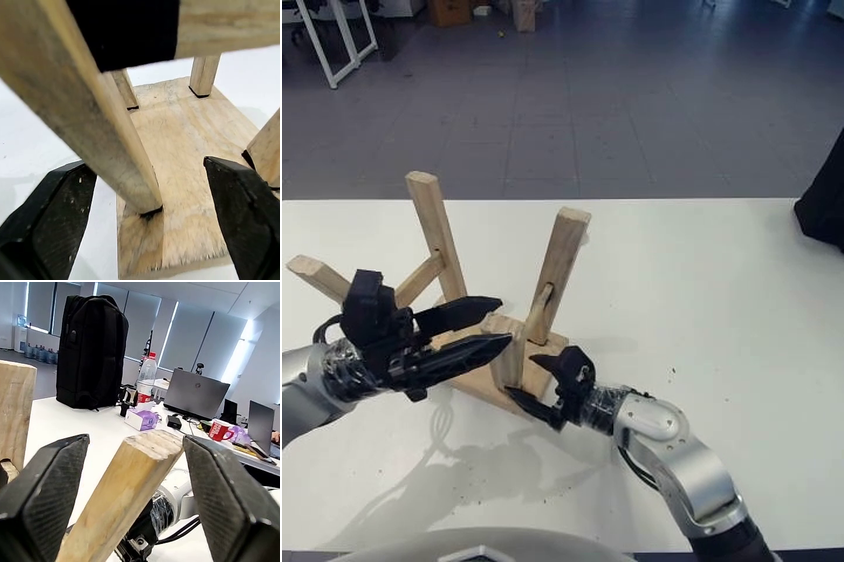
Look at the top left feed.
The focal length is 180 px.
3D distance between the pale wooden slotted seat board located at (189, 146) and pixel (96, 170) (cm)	11
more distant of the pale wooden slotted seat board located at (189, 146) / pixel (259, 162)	pale wooden slotted seat board located at (189, 146)
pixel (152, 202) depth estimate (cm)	10
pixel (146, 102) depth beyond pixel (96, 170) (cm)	18
